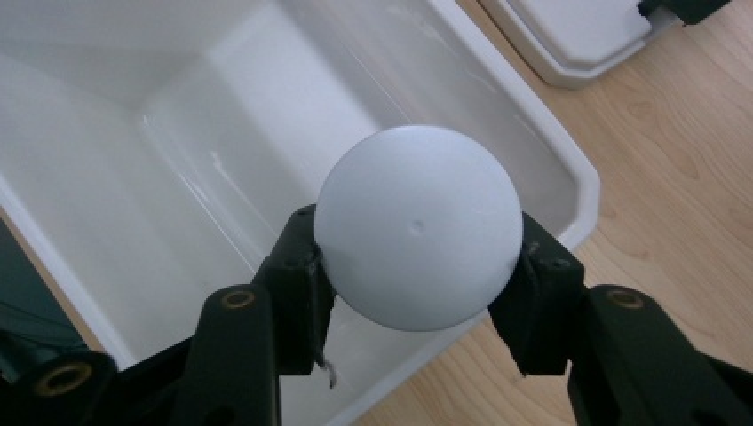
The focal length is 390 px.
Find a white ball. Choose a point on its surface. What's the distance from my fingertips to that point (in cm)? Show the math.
Where the fingertips would meet: pixel (406, 235), depth ≈ 11.2 cm
White ball: pixel (420, 219), depth ≈ 8.1 cm
Ahead = object depth - fingertip depth = 8.1 - 11.2 = -3.1 cm
Right of the fingertips ≈ 0.0 cm
Down from the fingertips ≈ -0.5 cm
Straight-line distance = sqrt(ahead^2 + right^2 + down^2) = sqrt((-3.1)^2 + 0.0^2 + (-0.5)^2) = 3.1 cm
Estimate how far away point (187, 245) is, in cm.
23.3
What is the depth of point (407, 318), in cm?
8.2
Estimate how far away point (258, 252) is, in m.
0.265
